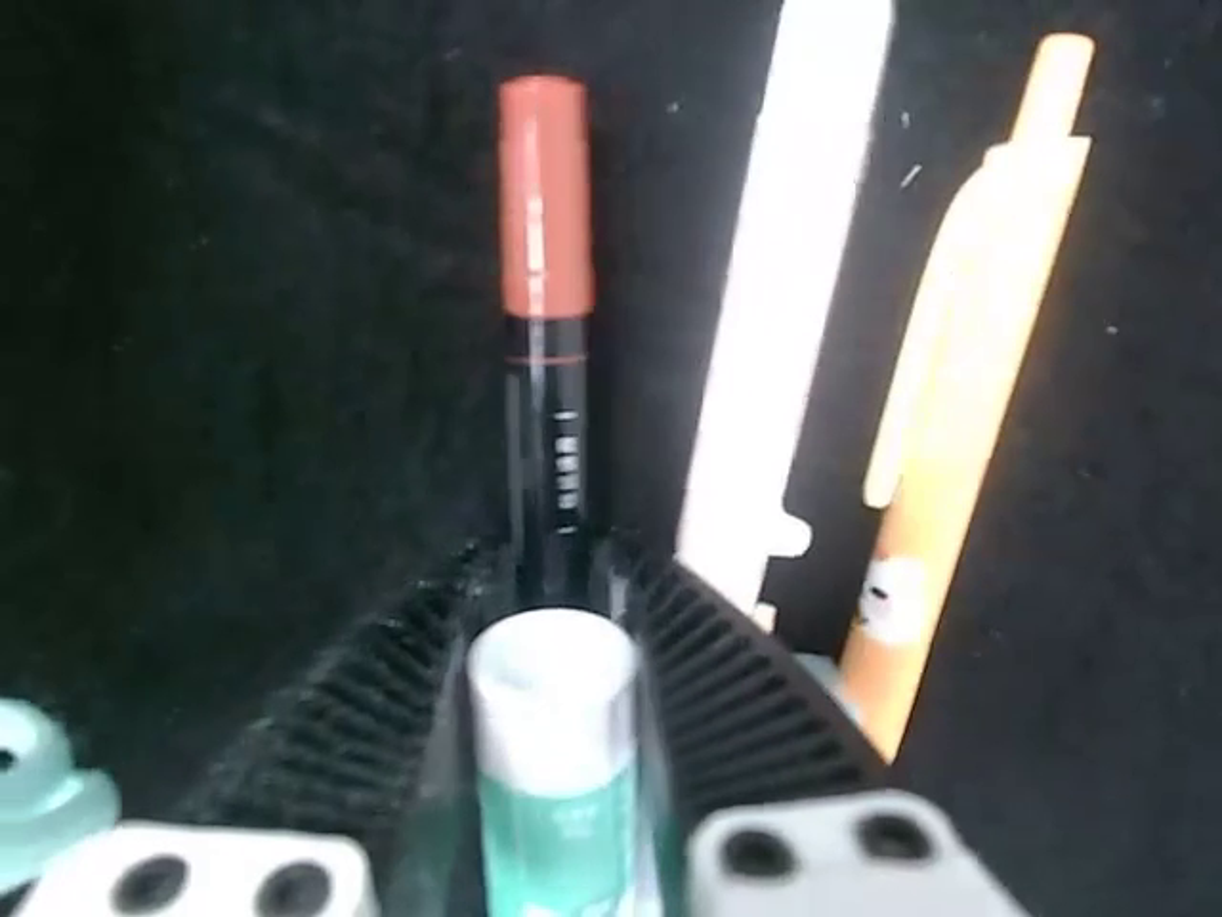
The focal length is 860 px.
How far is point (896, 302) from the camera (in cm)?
12.0
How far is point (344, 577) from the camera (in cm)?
12.9
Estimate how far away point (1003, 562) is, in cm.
13.3
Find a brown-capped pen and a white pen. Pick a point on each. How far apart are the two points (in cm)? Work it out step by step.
Brown-capped pen: pixel (547, 287), depth ≈ 10.2 cm
White pen: pixel (783, 287), depth ≈ 11.6 cm
Gap across the image ≈ 3.1 cm
Depth gap = 11.6 - 10.2 = 1.4 cm
Straight-line distance = sqrt(gap across the image^2 + depth gap^2) = sqrt(3.1^2 + 1.4^2) = 3.4 cm
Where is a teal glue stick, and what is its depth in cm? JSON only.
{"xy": [552, 765], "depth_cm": 10.4}
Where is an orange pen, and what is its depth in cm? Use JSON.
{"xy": [965, 363], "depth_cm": 12.0}
